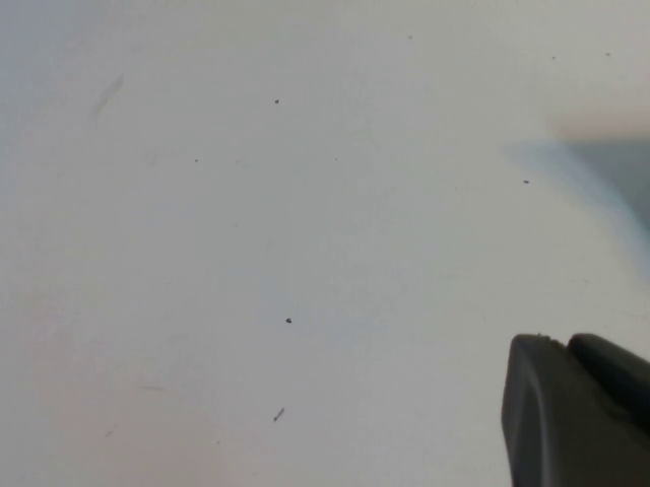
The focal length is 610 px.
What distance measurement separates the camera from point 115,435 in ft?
0.930

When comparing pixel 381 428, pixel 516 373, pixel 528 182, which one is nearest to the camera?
pixel 516 373

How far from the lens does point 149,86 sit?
20.13 inches

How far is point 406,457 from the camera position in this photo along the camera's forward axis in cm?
25.6

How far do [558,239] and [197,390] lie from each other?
20.5 centimetres

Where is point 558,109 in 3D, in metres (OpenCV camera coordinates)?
(0.161, -0.097, 0.420)

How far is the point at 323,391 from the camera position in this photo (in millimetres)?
284

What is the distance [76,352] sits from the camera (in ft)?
1.056

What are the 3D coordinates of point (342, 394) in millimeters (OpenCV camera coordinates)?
(10, 66, 282)

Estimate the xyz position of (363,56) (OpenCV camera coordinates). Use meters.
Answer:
(0.034, -0.160, 0.504)

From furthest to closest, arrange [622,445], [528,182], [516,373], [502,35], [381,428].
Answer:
1. [502,35]
2. [528,182]
3. [381,428]
4. [516,373]
5. [622,445]

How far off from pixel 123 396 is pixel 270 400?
0.073 meters

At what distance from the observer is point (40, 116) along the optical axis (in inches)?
19.69

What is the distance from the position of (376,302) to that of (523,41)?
0.955 feet

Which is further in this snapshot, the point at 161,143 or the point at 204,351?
the point at 161,143

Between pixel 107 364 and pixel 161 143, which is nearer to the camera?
pixel 107 364

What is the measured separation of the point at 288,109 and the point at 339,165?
0.274ft

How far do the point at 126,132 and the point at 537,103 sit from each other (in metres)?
0.300

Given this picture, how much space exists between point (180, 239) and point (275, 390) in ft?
0.425

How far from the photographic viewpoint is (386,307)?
315 millimetres

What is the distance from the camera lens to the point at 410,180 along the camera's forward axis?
0.386 meters

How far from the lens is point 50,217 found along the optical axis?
1.328 ft
